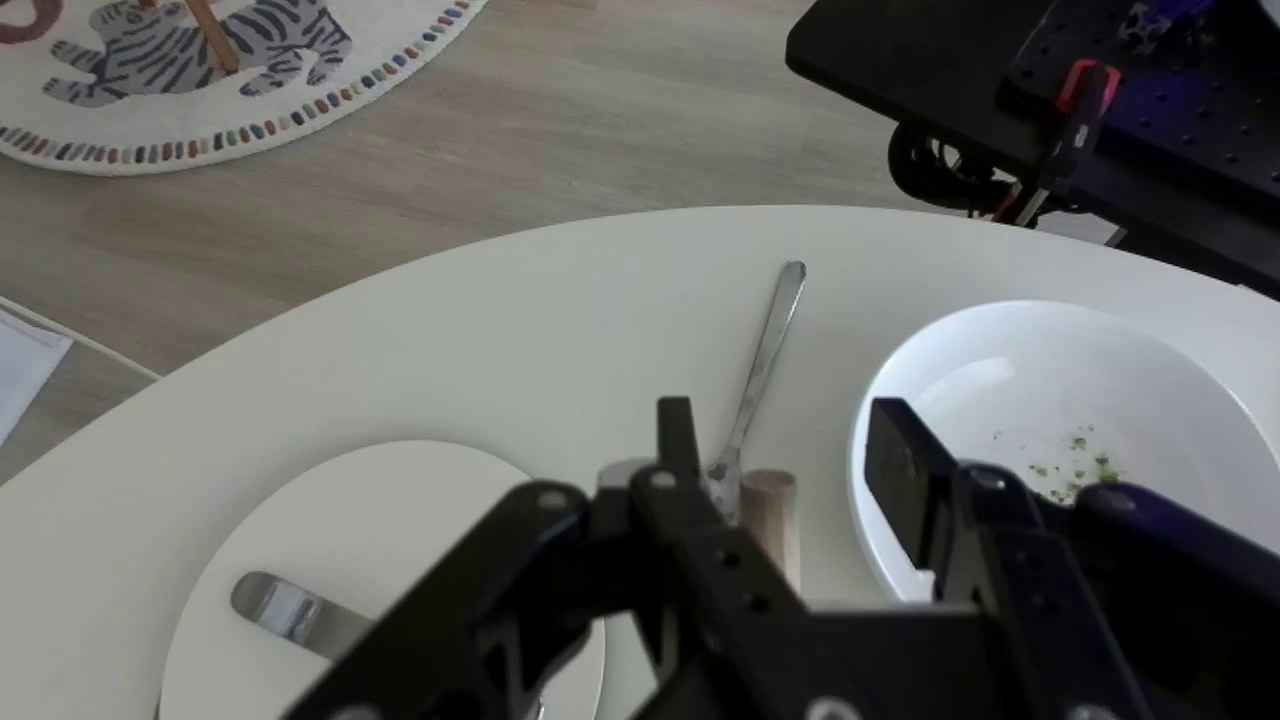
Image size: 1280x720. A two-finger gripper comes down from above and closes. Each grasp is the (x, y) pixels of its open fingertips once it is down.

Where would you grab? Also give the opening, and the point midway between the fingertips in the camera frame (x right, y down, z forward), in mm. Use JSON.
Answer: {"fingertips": [[274, 660], [324, 568]], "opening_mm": 44, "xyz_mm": [-162, 119, 346]}

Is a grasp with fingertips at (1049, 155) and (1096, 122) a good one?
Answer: No

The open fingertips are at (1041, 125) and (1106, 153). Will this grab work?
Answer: Yes

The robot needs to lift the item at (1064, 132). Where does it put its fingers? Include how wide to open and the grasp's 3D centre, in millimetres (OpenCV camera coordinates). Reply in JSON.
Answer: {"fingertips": [[1023, 111], [1135, 139]], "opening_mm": 64, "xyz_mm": [262, -143, 444]}

